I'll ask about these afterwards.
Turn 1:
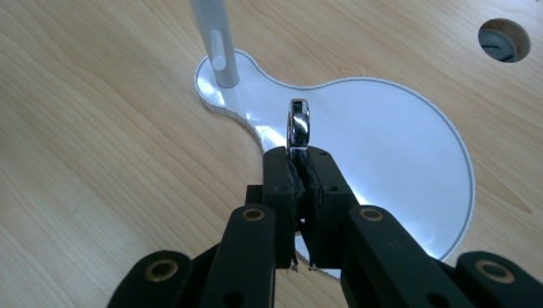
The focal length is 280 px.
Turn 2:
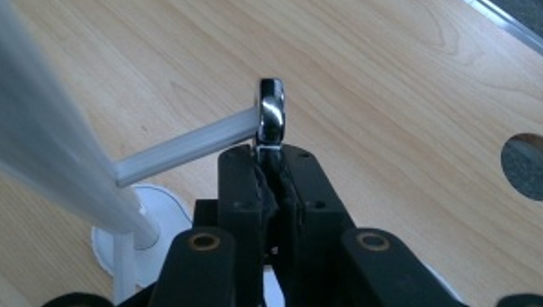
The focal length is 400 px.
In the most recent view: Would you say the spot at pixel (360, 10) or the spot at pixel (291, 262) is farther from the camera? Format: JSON {"result": "spot at pixel (360, 10)"}
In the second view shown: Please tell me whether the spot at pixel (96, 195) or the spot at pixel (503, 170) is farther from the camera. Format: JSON {"result": "spot at pixel (503, 170)"}
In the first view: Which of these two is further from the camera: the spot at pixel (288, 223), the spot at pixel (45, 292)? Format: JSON {"result": "spot at pixel (45, 292)"}
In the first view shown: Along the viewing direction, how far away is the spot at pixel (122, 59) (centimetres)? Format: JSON {"result_cm": 26}
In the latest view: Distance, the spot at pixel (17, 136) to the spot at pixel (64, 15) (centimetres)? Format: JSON {"result_cm": 26}
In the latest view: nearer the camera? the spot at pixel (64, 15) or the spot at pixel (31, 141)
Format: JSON {"result": "spot at pixel (31, 141)"}
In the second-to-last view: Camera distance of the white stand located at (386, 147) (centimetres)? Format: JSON {"result_cm": 23}
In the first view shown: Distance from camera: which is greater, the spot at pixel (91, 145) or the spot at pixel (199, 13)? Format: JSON {"result": "spot at pixel (91, 145)"}
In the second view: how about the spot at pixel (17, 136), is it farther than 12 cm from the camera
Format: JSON {"result": false}
